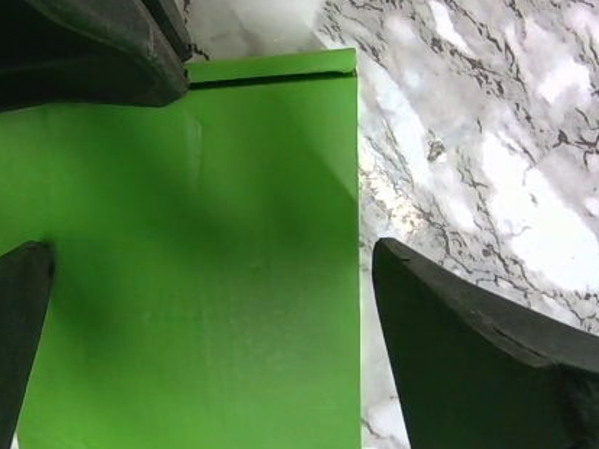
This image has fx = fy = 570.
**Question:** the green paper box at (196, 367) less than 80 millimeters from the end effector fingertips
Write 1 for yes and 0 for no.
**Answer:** 1

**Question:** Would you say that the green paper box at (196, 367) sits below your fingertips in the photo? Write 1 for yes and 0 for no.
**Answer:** 1

